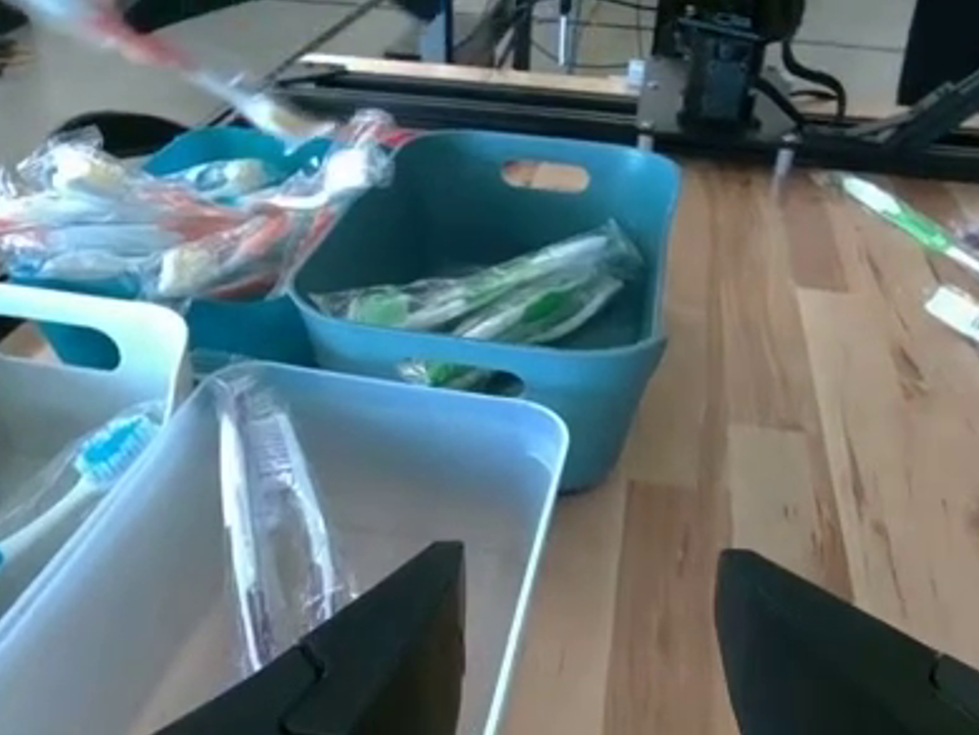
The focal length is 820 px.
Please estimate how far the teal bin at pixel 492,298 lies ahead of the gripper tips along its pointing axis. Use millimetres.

266

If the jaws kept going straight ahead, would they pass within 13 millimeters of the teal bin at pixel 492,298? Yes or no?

no

